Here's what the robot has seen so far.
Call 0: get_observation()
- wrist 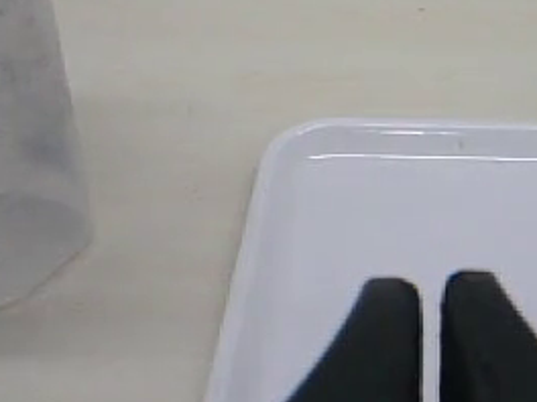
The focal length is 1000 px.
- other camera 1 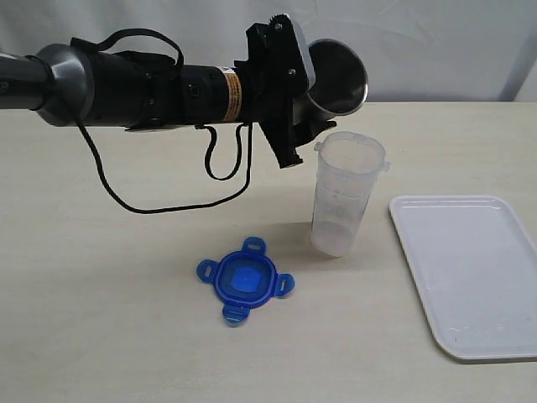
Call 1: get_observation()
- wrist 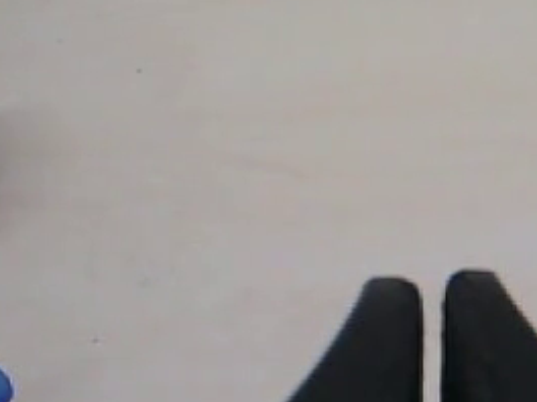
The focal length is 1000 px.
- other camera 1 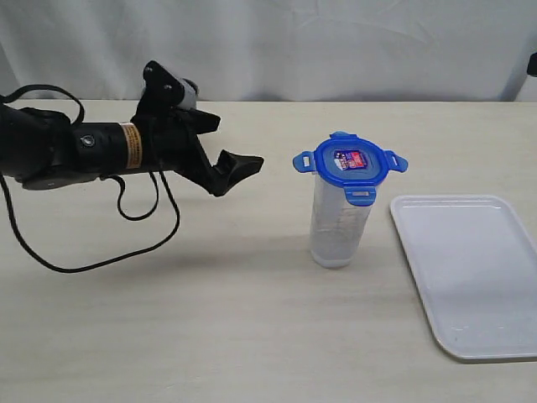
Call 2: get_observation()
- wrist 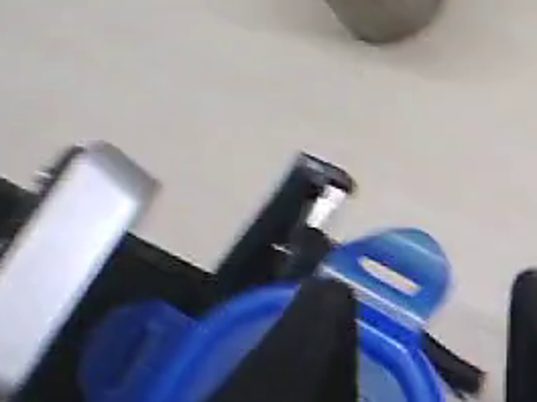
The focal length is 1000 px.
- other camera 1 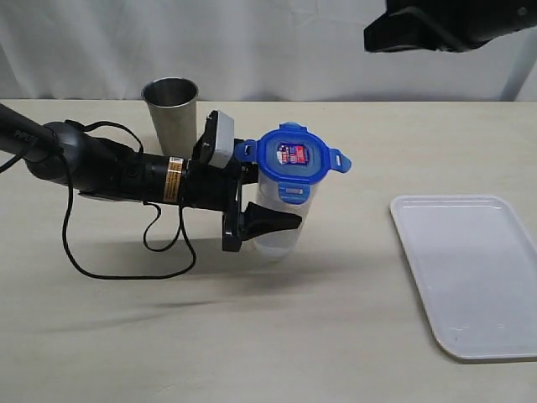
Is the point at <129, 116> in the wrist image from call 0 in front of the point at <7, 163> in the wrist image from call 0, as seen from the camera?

no

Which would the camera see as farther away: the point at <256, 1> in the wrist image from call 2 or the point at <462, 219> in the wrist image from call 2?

It's the point at <256, 1> in the wrist image from call 2.

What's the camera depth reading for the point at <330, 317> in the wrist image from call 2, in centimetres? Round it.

Estimated at 10 cm.

